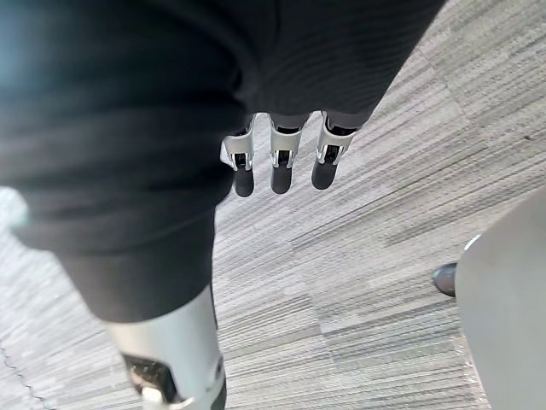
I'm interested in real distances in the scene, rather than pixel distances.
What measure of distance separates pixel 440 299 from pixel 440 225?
0.140m

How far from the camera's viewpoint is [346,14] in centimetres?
5.5

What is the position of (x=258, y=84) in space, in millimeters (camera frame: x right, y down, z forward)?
(-2, -34, 66)

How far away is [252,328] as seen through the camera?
699 millimetres

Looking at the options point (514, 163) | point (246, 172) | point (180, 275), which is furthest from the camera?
point (514, 163)

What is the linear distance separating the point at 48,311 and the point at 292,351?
1535mm

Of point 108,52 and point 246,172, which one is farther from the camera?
point 246,172

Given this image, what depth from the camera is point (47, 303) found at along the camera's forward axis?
4.803 ft

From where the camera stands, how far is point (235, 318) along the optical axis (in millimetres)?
730

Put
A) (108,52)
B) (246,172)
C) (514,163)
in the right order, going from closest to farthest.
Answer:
(108,52), (246,172), (514,163)

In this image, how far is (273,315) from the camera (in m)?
0.667

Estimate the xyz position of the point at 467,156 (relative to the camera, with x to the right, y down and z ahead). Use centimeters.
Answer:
(36.8, -10.9, 47.3)

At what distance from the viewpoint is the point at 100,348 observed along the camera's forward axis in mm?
1099

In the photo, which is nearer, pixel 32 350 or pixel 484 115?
pixel 484 115

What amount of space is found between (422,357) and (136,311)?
611 mm

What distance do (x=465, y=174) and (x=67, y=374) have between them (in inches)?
68.97

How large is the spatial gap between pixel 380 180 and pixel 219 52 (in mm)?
563

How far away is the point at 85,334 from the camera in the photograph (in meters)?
1.186

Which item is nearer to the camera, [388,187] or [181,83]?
[181,83]

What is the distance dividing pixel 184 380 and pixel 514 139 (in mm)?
606

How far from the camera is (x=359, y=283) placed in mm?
565

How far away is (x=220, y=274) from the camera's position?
0.771 metres

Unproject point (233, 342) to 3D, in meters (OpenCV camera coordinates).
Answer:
(-0.093, 0.356, 0.727)
